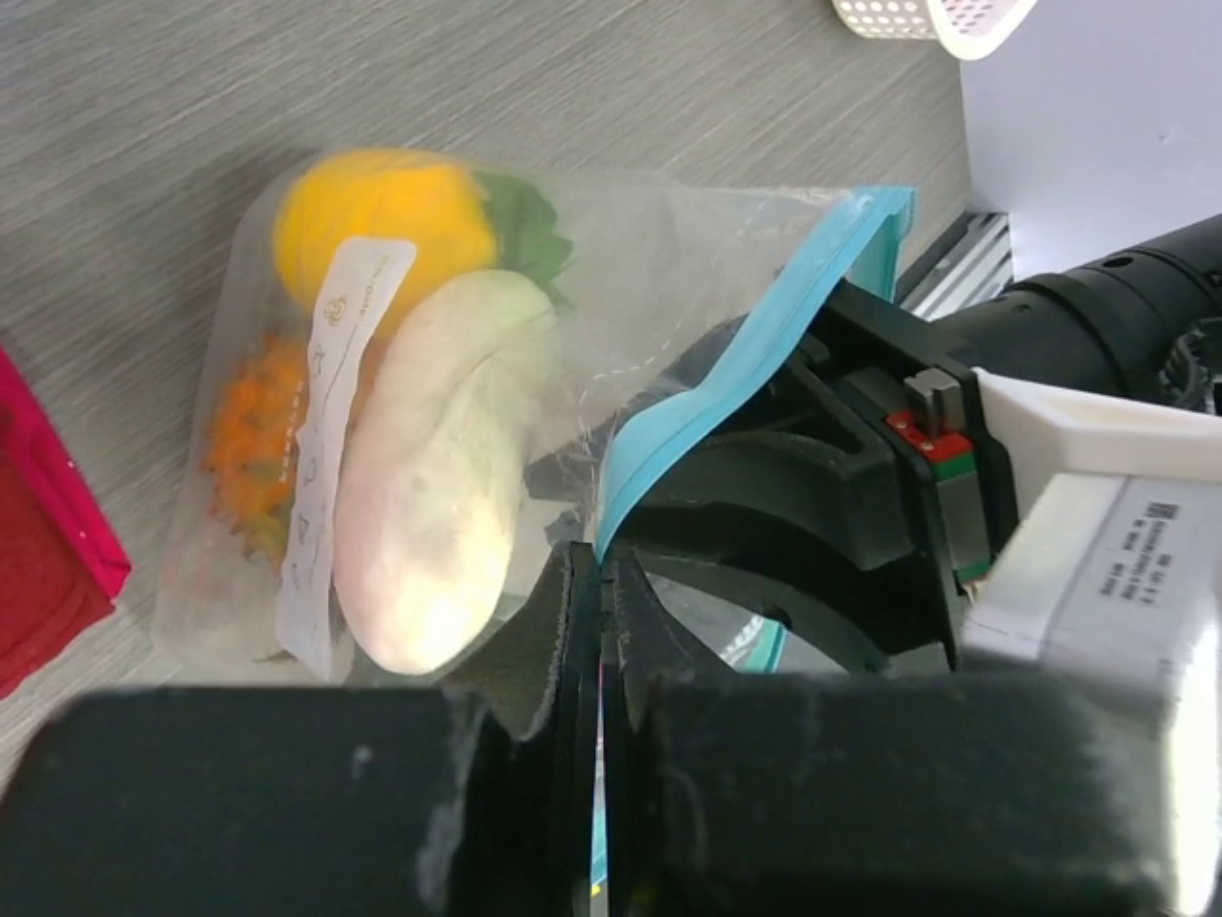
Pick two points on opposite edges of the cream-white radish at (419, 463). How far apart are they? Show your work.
Real size ~ 5.0 cm
Opposite edges: (349, 446), (521, 488)
Size in the image = sqrt((521 - 349)**2 + (488 - 446)**2) = 177 px
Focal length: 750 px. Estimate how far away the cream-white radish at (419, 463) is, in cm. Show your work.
Distance = focal length * real size / size in the image = 750 * 5.0 / 177 = 21.2 cm
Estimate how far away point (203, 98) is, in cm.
29.0
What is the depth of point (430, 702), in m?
0.035
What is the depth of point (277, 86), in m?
0.305
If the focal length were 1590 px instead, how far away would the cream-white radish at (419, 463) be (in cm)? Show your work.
Distance = focal length * real size / size in the image = 1590 * 5.0 / 177 = 44.9 cm
